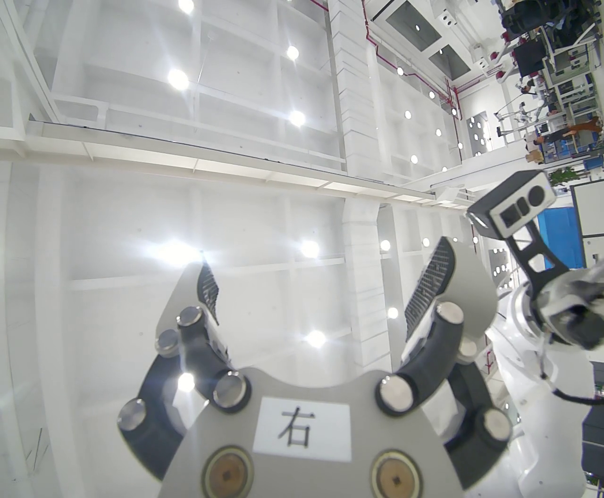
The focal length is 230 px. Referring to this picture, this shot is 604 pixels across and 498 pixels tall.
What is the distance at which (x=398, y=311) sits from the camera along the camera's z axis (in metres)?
3.924

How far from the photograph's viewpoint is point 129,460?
159.2 centimetres

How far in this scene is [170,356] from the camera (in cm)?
8.5

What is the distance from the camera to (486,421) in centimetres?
6.2
